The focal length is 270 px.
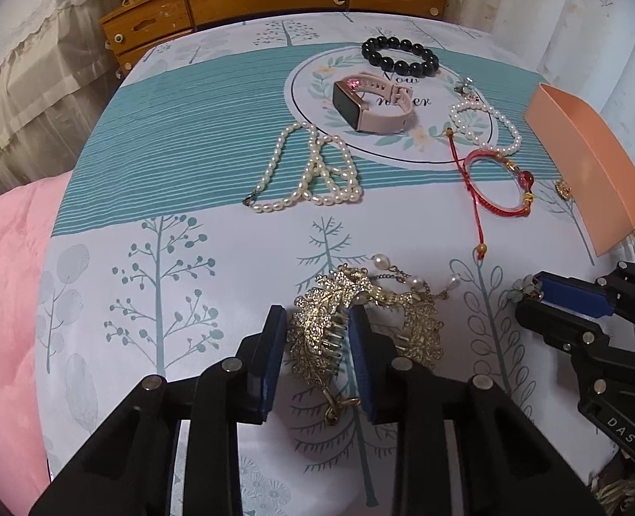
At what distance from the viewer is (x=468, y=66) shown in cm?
24.4

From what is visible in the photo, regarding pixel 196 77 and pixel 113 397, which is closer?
pixel 113 397

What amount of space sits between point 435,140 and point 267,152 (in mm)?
128

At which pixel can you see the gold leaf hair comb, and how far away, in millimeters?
(321, 336), 128 millimeters

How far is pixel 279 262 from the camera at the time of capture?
0.15m

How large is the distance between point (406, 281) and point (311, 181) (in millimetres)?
85

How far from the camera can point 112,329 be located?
131mm

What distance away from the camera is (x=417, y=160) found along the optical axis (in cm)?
17.5

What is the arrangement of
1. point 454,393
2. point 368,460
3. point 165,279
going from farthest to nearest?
point 165,279 → point 368,460 → point 454,393

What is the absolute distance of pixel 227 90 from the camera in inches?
8.50

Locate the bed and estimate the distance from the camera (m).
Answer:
(193, 235), 0.155 m

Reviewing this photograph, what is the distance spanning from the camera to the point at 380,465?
0.10 metres

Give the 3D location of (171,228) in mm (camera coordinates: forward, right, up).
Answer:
(158, -95, 18)

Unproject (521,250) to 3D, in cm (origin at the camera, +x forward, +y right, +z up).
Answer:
(14.6, 13.7, 0.3)

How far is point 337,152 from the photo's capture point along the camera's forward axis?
0.18 meters

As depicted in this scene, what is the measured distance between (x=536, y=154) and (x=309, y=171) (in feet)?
0.72

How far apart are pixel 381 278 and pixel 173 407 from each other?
0.11 metres

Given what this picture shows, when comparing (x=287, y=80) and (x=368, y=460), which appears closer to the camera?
(x=368, y=460)

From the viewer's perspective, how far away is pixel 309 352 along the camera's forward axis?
127 mm
